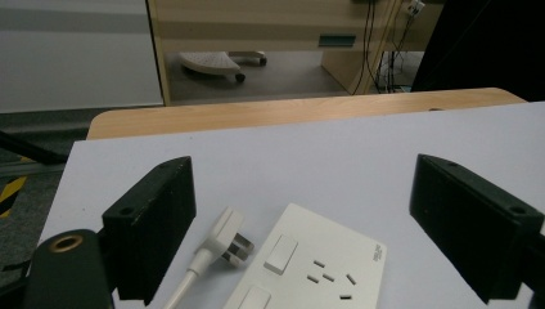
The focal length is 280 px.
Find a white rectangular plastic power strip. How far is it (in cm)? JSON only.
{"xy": [315, 269], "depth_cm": 19.1}
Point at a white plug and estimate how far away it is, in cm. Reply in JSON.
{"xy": [225, 243], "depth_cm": 19.1}
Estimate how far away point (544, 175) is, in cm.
34.7
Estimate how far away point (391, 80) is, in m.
1.88
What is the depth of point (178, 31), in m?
1.20
